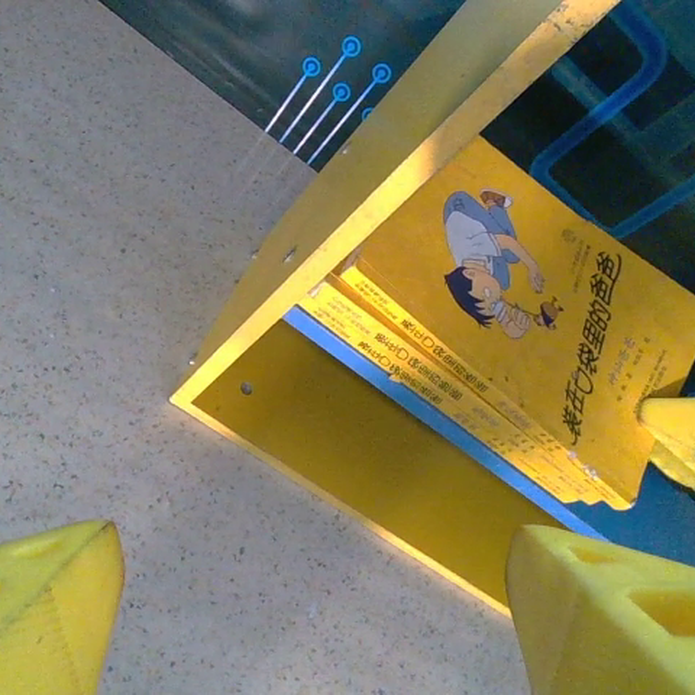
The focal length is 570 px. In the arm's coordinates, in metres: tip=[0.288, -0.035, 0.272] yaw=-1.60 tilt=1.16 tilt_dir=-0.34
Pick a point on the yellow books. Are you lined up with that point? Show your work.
Yellow books: pixel (523, 312)
Going straight down, the gripper lands at: (5, 659)
Error right in the picture ≈ 0.183 m
Error up in the picture ≈ 0.167 m
Picture right, in the arm's axes = (cos(yaw), sin(yaw)) = (cos(-1.60), sin(-1.60)) = (-0.029, -1.000)
Picture up, in the arm's axes = (-sin(yaw), cos(yaw)) = (1.000, -0.029)
Move = error right × picture right + error up × picture up = 0.183 × (-0.029, -1.000) + 0.167 × (1.000, -0.029) = (0.162, -0.188) m
New position = tip + move = (0.288, -0.035) + (0.162, -0.188) = (0.450, -0.223) m
Distance to move = √(0.162² + (-0.188)²) = 0.248 m
Lined up (within 0.02 m)? 0.248 ≥ 0.02, so no
